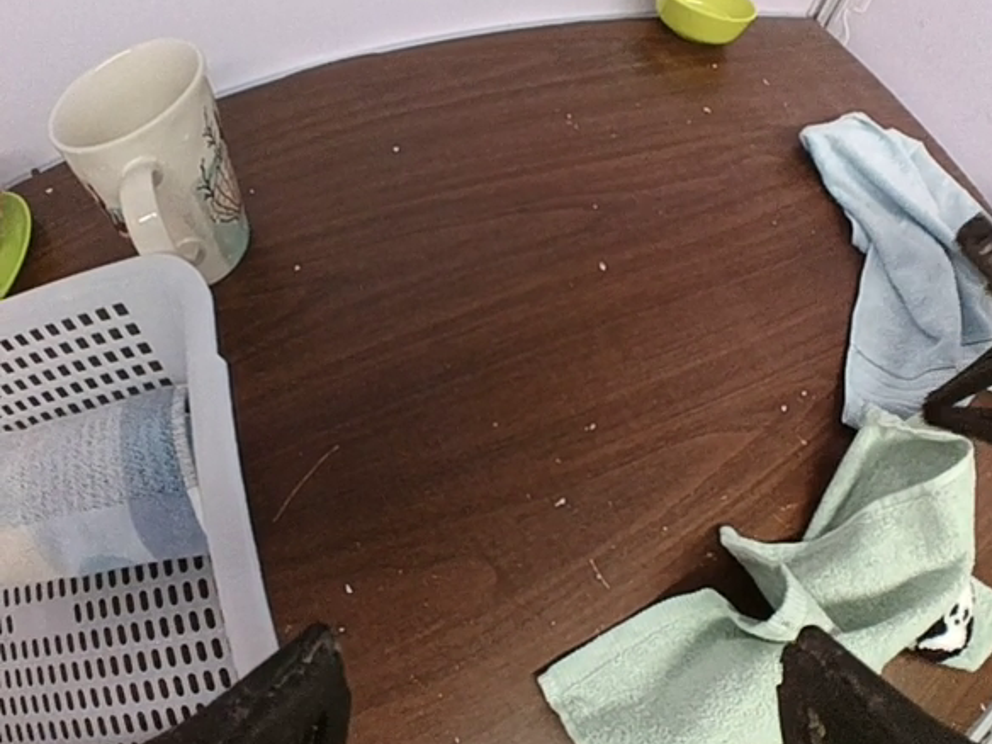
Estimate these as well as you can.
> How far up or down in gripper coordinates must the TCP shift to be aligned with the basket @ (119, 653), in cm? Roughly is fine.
down by 14 centimetres
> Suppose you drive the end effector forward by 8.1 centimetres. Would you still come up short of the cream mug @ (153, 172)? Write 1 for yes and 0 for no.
1
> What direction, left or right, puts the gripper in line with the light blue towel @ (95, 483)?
left
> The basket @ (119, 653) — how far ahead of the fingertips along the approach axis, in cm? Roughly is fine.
7 centimetres
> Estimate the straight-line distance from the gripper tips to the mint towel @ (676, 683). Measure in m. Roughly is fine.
0.20 metres
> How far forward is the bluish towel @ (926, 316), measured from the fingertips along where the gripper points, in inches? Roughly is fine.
12 inches
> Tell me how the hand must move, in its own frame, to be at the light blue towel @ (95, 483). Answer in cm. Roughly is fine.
left by 22 centimetres, down by 5 centimetres, forward by 10 centimetres
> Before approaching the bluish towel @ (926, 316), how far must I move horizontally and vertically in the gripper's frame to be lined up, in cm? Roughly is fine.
right by 28 centimetres, down by 3 centimetres
